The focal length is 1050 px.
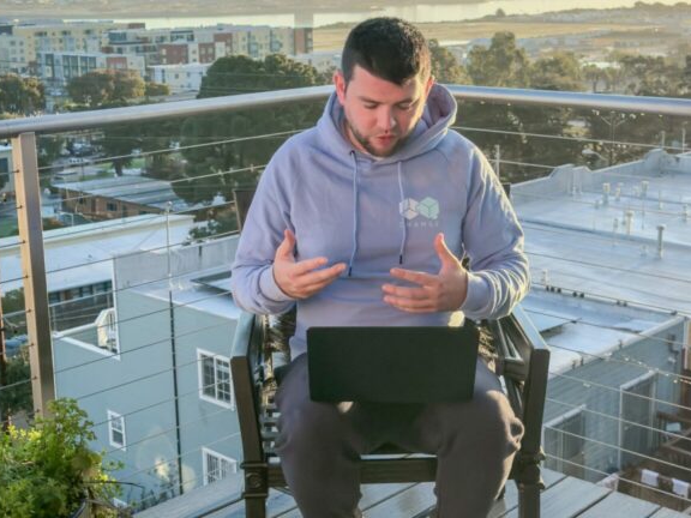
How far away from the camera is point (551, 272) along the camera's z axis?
12429 millimetres

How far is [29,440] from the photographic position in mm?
1901

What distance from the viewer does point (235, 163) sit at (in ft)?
27.2

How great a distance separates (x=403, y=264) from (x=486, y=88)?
112 centimetres

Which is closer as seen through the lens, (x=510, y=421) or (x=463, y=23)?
(x=510, y=421)

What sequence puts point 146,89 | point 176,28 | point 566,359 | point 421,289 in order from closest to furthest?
point 421,289 → point 146,89 → point 566,359 → point 176,28

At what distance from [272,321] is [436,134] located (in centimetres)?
50

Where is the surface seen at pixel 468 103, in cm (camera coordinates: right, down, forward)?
(35, -44, 298)

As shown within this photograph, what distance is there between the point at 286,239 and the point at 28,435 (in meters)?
0.62

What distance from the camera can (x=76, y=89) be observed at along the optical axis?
320 inches

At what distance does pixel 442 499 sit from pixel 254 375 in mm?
410

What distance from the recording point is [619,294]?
12503 millimetres

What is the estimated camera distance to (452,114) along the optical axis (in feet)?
6.43

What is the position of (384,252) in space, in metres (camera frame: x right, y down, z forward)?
(0.07, -0.01, 1.88)

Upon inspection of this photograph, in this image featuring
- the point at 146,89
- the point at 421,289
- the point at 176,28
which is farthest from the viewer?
the point at 176,28

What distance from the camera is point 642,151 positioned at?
13.7 metres

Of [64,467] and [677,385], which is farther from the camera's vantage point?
[677,385]

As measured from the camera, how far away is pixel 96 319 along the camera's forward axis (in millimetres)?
11231

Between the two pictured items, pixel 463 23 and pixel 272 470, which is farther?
pixel 463 23

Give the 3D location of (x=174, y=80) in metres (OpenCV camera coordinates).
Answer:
(-1.12, -1.17, 6.90)

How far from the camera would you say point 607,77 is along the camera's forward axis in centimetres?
1234

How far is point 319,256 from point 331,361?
27 cm

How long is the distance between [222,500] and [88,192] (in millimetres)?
5839
